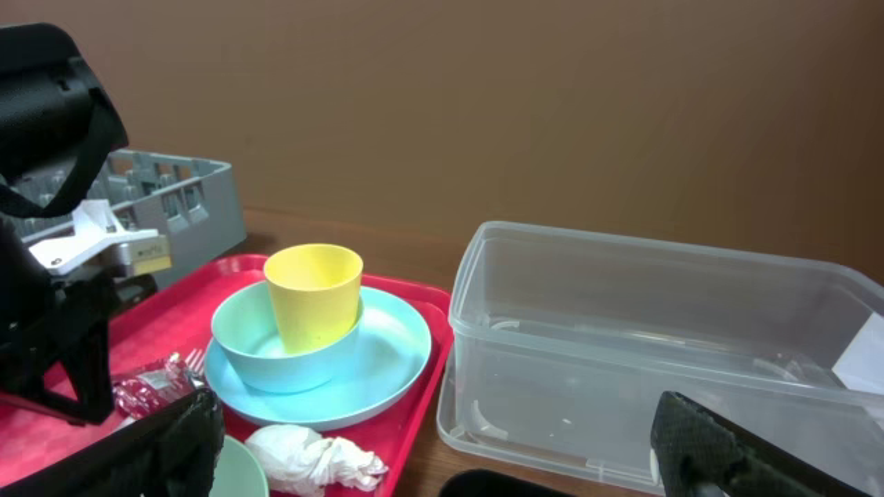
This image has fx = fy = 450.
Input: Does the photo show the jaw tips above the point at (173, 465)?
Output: yes
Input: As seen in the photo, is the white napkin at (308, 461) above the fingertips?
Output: no
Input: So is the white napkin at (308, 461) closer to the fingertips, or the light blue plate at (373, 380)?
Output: the white napkin
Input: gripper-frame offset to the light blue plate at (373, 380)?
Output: 54 mm to the left, 178 mm down, 213 mm forward
